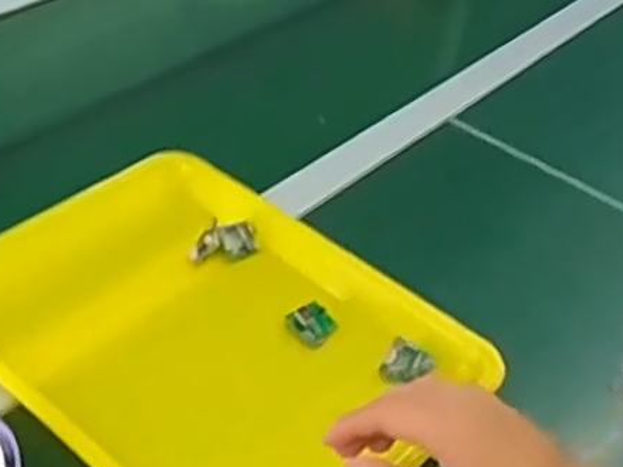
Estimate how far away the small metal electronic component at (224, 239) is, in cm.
66.1
